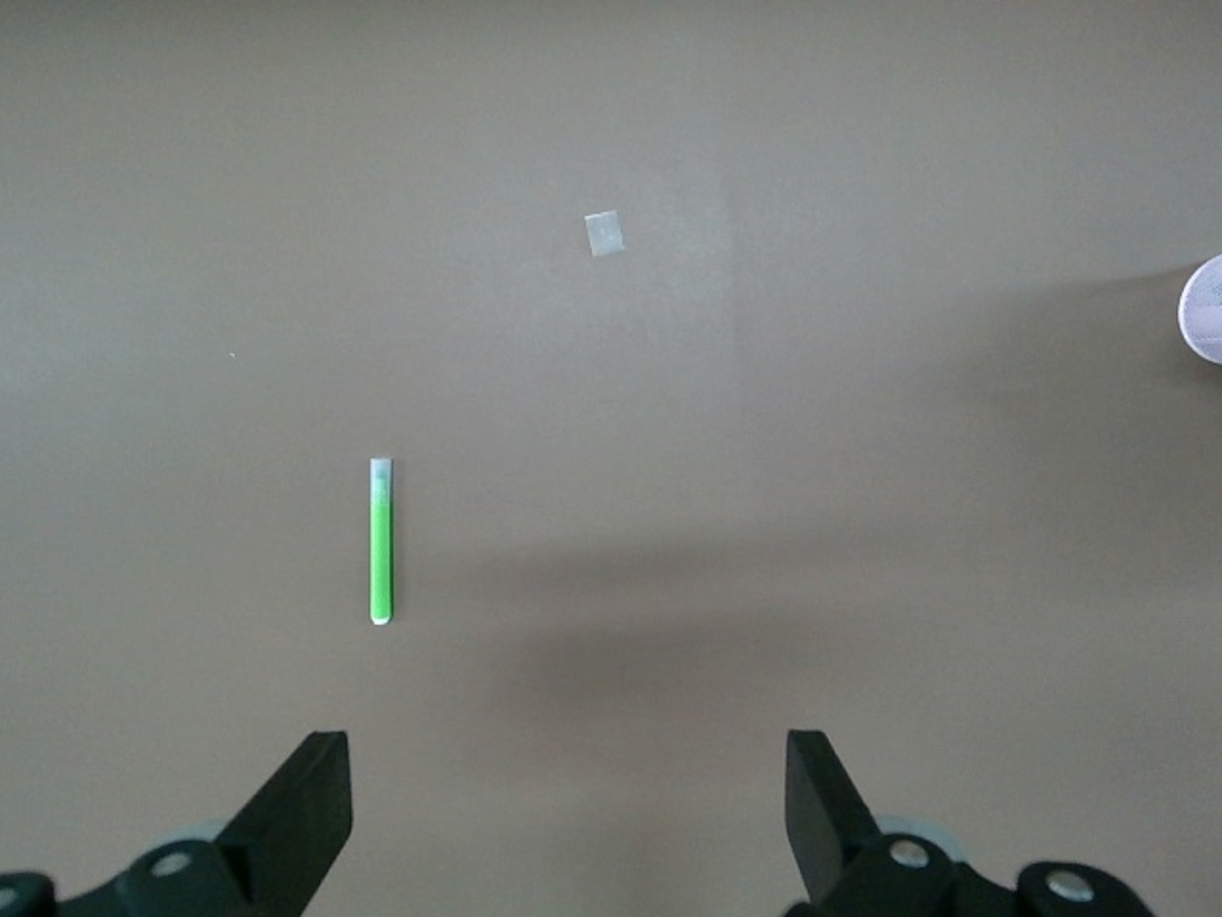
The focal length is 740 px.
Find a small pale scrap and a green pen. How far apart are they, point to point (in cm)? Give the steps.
Small pale scrap: pixel (604, 234), depth ≈ 54.9 cm
Green pen: pixel (379, 467), depth ≈ 57.7 cm
Offset in the image plane ≈ 24.7 cm
Depth offset = 57.7 - 54.9 = 2.8 cm
Straight-line distance = sqrt(offset in the image plane^2 + depth offset^2) = sqrt(24.7^2 + 2.8^2) = 24.9 cm
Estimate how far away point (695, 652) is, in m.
0.58
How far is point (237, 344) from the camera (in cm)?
57.2
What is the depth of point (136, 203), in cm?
56.3
